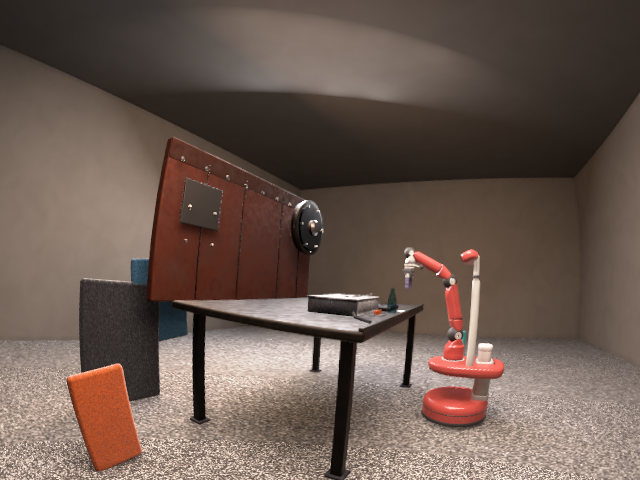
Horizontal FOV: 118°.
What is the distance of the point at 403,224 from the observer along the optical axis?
19.807 feet

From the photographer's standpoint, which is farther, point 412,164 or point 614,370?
point 412,164

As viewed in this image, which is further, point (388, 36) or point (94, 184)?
point (94, 184)

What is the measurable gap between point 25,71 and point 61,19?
91.8 centimetres

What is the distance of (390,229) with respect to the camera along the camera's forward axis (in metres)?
6.147

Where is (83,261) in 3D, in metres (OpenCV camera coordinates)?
(-2.700, 0.245, 2.836)

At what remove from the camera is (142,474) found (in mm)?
946

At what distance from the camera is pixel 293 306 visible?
6.931 feet

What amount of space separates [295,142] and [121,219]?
108.42 inches

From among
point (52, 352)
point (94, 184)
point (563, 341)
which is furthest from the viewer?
point (563, 341)

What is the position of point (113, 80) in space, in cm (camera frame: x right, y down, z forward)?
(-240.4, -185.7, 273.2)

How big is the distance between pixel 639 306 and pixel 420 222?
423.9cm

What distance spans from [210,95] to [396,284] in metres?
4.652

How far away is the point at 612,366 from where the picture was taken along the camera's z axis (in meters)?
2.229

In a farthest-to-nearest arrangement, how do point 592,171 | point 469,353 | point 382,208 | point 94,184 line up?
point 382,208 > point 592,171 > point 94,184 > point 469,353

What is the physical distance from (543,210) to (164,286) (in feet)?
19.799

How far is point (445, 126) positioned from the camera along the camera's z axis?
368.7 centimetres

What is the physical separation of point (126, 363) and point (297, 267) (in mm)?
1906

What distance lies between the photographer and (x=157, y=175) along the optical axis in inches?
149.21

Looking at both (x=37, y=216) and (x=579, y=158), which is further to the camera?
(x=579, y=158)

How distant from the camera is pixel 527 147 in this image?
3.818 meters

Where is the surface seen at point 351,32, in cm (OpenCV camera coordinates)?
(26.7, -176.1, 222.9)

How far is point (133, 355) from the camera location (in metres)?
1.718
